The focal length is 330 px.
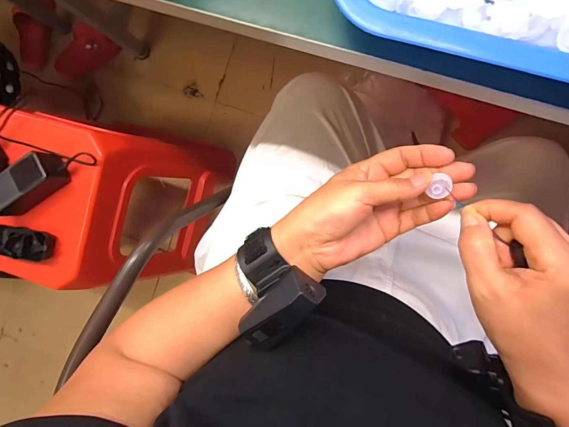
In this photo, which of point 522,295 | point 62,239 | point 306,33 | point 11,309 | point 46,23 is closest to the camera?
point 522,295

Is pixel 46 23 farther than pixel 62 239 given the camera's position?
Yes

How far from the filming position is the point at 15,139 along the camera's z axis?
0.608m

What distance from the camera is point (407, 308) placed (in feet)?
1.222

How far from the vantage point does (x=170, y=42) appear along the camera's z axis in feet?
3.508

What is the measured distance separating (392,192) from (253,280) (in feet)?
0.434

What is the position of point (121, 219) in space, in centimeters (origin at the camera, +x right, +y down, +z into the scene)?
(-32.1, 1.2, 66.0)

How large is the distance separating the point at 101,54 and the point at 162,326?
3.737 feet

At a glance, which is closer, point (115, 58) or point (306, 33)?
point (306, 33)

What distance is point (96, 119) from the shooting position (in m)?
1.027

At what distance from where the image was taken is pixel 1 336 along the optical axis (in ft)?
4.230

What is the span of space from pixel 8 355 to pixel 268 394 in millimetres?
1532

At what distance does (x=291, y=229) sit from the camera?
0.266 m

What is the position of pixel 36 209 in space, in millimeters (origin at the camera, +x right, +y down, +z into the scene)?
(-446, -7, 606)

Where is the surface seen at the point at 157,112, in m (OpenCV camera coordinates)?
(-0.413, -0.332, 1.089)

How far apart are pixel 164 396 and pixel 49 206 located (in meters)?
0.490

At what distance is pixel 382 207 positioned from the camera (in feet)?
0.928

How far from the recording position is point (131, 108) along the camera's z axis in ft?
3.525

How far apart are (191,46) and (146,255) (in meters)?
0.848

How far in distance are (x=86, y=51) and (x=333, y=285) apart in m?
1.206

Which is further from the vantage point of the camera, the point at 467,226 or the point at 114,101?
the point at 114,101

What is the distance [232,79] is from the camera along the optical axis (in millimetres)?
1028

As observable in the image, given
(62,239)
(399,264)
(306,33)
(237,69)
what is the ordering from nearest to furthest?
(306,33) → (399,264) → (62,239) → (237,69)
